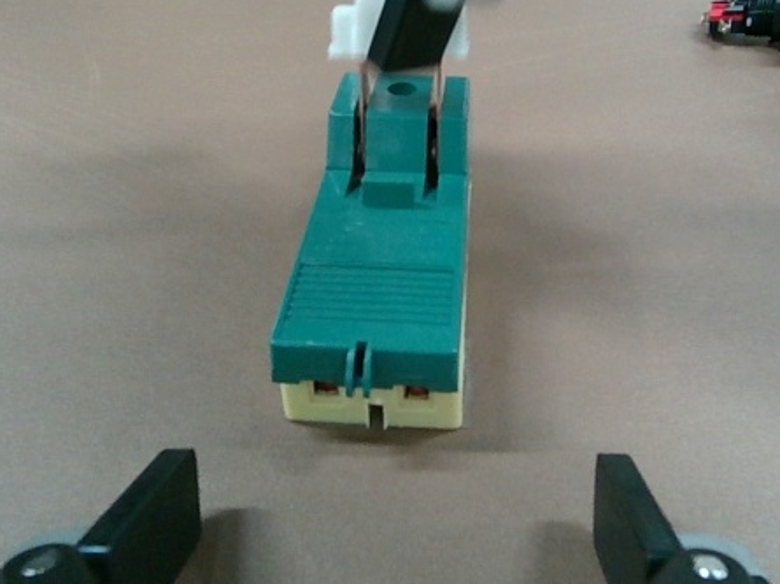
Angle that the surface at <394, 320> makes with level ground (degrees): 4 deg
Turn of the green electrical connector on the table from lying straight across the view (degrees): 84 deg
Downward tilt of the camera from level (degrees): 44 deg
